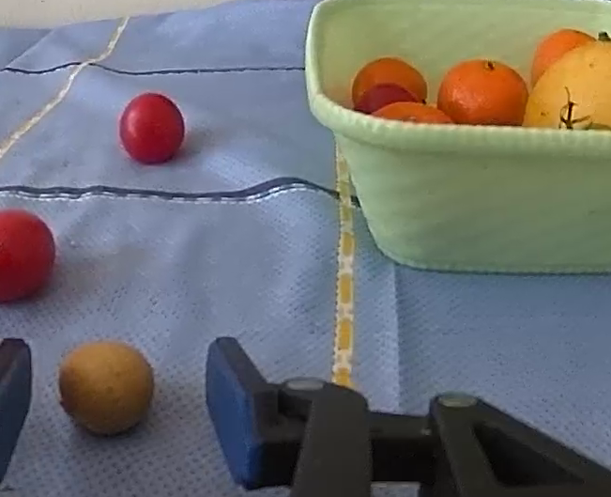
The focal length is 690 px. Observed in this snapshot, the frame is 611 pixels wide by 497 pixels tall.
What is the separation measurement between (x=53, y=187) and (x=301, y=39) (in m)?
0.208

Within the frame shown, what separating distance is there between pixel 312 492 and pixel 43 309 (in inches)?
5.97

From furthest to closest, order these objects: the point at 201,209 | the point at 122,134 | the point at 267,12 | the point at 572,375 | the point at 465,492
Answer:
the point at 267,12 > the point at 122,134 > the point at 201,209 > the point at 572,375 > the point at 465,492

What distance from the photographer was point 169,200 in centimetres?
25.8

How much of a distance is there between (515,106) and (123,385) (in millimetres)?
186

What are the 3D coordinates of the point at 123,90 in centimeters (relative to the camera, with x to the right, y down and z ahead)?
(-9.6, -8.5, 36.1)

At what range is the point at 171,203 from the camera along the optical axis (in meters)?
0.255

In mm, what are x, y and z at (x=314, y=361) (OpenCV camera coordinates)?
(3, 30, 187)

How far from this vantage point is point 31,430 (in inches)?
6.39

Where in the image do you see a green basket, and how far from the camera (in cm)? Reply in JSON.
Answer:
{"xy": [555, 207], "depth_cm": 19.3}

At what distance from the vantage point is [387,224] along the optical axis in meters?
0.211

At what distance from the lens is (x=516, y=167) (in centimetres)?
18.2

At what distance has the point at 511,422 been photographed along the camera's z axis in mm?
92

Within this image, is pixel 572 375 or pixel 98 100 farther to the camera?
pixel 98 100

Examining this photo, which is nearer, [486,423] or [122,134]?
[486,423]

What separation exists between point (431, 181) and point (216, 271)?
0.240ft

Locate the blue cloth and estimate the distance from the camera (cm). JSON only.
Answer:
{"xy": [555, 366], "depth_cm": 18.3}

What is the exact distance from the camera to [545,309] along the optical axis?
0.663 feet

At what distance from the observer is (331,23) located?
0.302m

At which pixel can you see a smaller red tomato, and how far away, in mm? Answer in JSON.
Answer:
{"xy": [151, 127], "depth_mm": 279}
